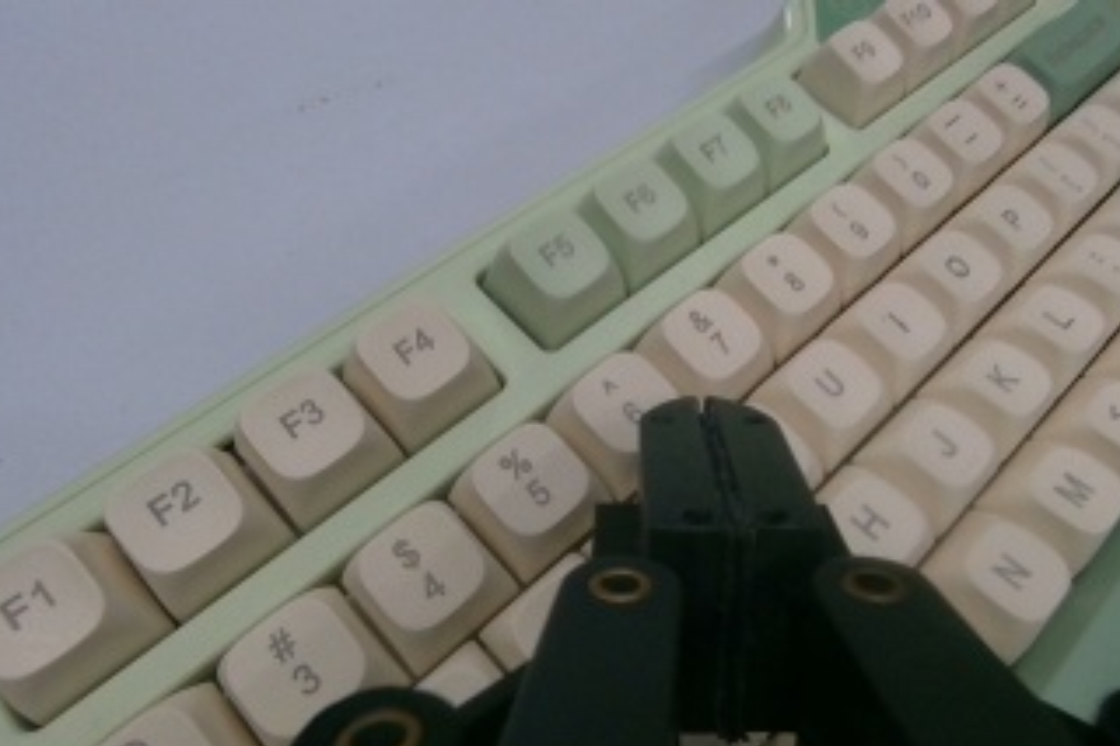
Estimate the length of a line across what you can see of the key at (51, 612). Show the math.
Actual span ~ 1.8 cm
Endpoints: (13, 557), (99, 681)
Span in pixels = sqrt((99 - 13)**2 + (681 - 557)**2) = 151 px
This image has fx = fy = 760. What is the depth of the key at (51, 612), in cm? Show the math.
Depth = focal length * actual span / span in pixels = 760 * 1.8 / 151 = 9.1 cm
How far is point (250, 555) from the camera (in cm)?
10.3
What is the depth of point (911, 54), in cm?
16.2
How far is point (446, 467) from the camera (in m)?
0.11
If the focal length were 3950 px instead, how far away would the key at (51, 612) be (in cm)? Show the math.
Depth = focal length * actual span / span in pixels = 3950 * 1.8 / 151 = 47.1 cm
